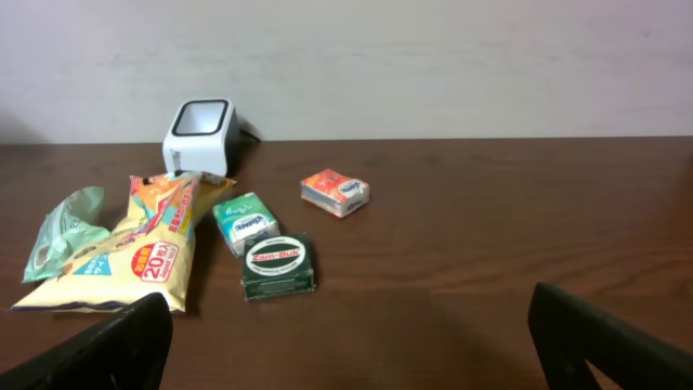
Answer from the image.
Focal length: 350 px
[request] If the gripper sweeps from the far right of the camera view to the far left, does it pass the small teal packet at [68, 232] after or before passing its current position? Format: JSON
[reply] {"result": "after"}
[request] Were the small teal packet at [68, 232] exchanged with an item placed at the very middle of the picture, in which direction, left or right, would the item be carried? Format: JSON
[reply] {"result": "left"}
